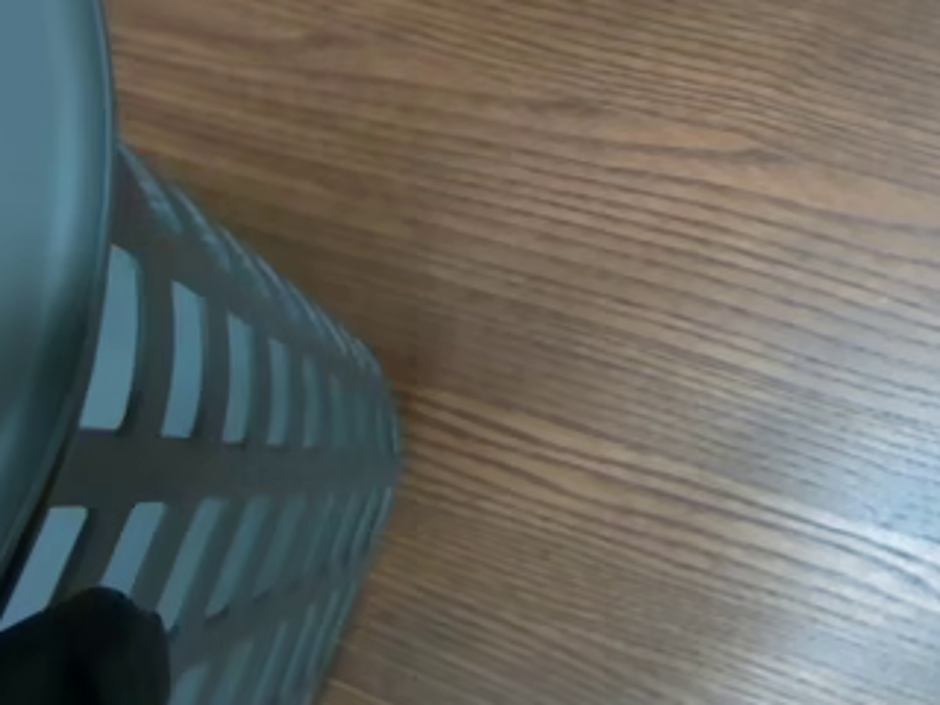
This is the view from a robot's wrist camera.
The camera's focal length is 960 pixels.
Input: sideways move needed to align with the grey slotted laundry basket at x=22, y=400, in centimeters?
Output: Probably 5.0 centimeters to the left.
